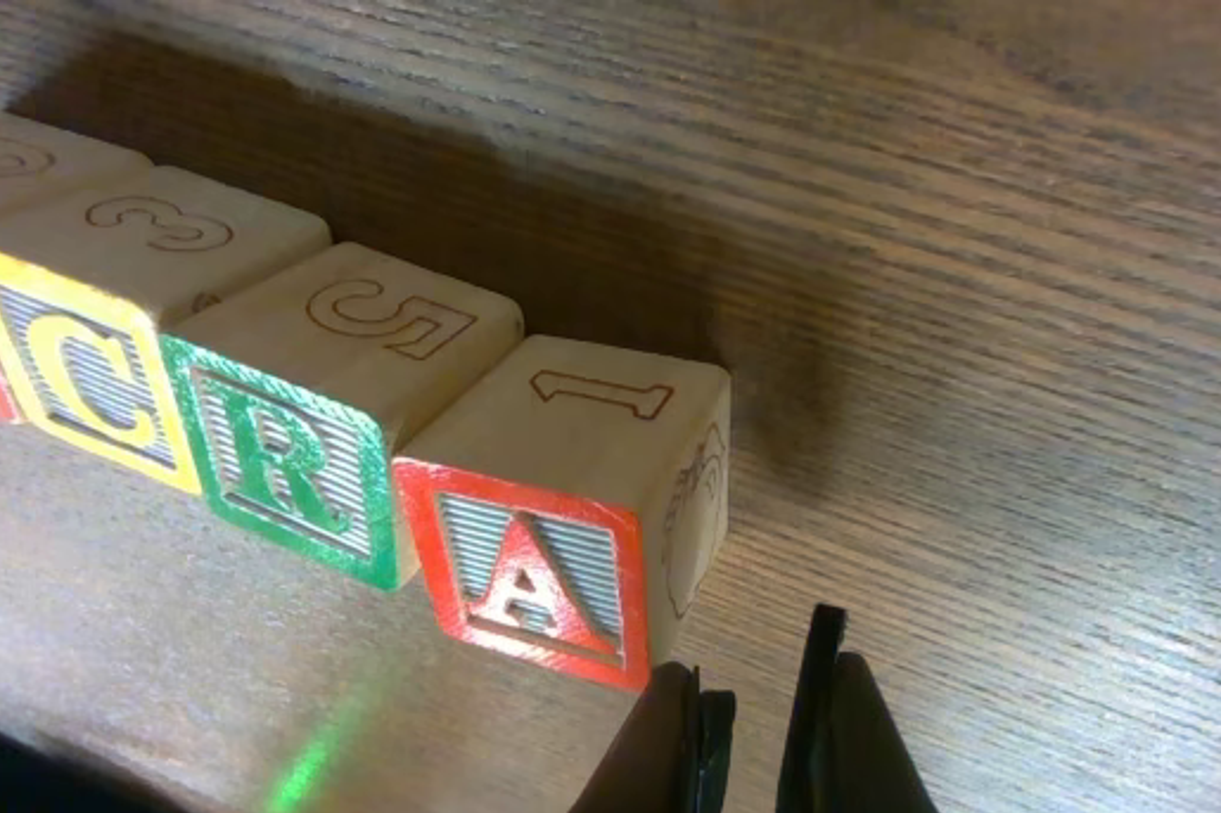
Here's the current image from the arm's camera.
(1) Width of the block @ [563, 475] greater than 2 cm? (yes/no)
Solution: yes
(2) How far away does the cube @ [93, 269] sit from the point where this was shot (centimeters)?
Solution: 8.8
